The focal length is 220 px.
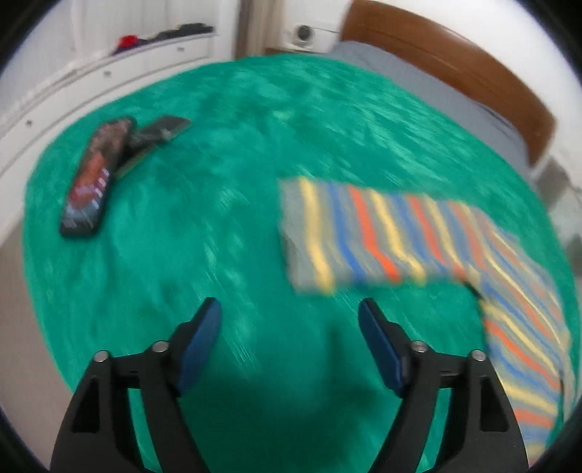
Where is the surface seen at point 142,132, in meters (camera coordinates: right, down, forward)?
(-0.201, -0.151, 0.232)

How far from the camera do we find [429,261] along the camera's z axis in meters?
0.171

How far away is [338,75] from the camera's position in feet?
1.825

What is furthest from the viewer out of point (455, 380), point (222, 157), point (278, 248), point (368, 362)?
point (222, 157)

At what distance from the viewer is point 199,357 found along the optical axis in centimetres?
8.4

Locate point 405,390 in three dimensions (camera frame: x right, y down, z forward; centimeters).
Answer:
(4.1, 5.3, 6.0)

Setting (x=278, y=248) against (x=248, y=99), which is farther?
(x=248, y=99)

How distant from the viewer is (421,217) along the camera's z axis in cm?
20.5

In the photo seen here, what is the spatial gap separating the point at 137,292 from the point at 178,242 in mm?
52

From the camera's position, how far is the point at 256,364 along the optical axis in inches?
4.91

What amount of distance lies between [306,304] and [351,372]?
58mm

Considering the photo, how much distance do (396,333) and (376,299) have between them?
3.13 inches

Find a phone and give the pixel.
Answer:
(92, 182)

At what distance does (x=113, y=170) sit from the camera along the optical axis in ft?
0.598

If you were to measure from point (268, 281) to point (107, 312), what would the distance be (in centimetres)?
12.9

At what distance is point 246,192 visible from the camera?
201mm

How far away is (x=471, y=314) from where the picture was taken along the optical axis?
159 mm
